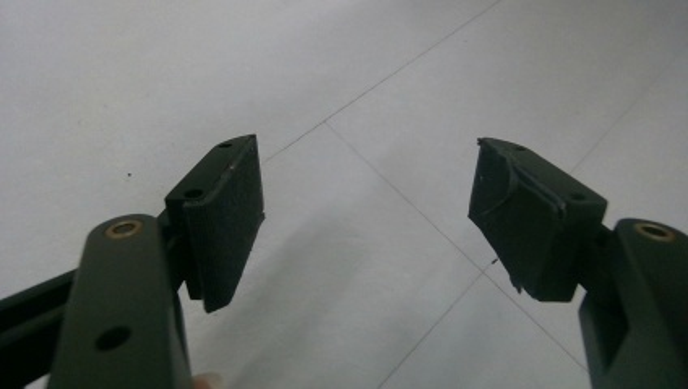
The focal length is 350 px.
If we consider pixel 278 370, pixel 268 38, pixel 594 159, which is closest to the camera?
pixel 278 370

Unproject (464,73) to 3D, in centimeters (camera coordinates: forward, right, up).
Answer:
(18.0, 6.2, 6.2)

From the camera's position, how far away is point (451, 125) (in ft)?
0.540

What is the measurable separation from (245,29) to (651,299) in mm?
193

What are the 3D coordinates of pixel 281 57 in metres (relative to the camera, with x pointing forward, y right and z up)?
(0.177, -0.032, 0.069)

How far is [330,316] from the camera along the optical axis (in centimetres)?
12.4

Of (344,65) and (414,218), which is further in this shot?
(344,65)

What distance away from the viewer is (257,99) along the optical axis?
0.164 meters

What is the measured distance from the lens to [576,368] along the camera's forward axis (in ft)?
0.396

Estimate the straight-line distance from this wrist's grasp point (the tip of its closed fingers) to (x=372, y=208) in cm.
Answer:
3.8

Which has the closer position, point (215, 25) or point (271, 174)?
point (271, 174)

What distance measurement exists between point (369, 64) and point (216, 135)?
8.3 cm

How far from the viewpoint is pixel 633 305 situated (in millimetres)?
57

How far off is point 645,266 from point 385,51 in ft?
0.503

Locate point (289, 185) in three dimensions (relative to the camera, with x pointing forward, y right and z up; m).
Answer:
(0.146, -0.023, 0.004)

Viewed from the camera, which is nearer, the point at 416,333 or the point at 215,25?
the point at 416,333

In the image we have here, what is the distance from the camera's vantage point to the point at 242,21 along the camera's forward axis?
0.611ft

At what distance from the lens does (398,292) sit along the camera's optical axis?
0.424 feet

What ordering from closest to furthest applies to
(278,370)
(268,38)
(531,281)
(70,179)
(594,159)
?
(531,281), (278,370), (70,179), (594,159), (268,38)

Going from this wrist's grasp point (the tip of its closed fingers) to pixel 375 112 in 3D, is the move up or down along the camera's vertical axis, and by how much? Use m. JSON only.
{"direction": "up", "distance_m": 0.034}

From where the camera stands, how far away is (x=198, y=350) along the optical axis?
117 mm

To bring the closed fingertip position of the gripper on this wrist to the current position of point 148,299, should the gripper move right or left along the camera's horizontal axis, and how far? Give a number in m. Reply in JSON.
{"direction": "left", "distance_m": 0.037}

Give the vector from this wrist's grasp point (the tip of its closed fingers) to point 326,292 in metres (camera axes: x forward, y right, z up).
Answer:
(0.020, -0.011, -0.040)

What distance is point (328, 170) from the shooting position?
0.150 m

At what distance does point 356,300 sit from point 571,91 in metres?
0.153

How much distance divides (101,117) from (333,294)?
128 millimetres

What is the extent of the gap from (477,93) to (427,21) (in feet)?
0.177
